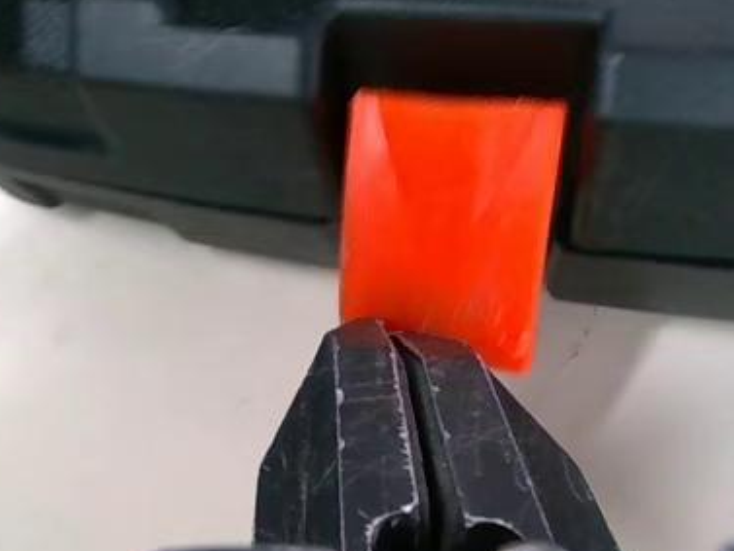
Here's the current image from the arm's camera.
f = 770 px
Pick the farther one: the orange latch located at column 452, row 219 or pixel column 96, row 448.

Pixel column 96, row 448 sits farther back.

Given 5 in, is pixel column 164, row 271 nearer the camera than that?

no

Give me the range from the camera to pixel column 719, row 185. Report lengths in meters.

Pixel column 719, row 185 sits about 0.10 m away.

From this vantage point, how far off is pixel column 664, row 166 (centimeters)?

Roughly 10 cm from the viewpoint.

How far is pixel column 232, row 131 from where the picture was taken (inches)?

I'd say 5 in.

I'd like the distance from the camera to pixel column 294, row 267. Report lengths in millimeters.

About 154 mm from the camera.

